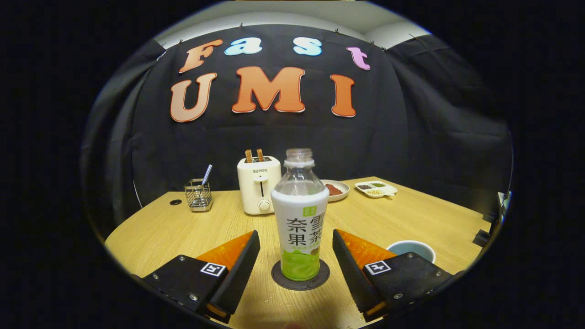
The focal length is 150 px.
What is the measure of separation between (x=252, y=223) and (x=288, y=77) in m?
0.690

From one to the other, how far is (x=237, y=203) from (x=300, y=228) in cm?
36.1

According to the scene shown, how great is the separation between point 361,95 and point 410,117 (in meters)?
0.432

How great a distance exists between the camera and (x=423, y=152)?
0.729 metres

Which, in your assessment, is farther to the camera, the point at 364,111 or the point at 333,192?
the point at 364,111

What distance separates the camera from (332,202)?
1.396ft

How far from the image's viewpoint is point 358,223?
30.0cm

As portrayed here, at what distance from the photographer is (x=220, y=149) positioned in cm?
58.4

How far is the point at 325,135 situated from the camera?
2.230 feet

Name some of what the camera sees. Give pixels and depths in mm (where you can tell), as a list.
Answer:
- bottle [300, 214]: 118 mm
- coaster [300, 285]
- table [151, 233]
- cup [411, 249]

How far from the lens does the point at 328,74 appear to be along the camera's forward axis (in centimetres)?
61.7

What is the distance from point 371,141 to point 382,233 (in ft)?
2.180

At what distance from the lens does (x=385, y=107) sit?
0.742 m

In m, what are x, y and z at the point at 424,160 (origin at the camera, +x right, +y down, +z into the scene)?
(0.869, -0.077, 0.731)

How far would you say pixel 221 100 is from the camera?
0.532m

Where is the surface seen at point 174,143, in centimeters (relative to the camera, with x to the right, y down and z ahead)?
(-57.3, -14.4, 51.8)

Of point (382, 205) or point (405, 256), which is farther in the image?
point (382, 205)
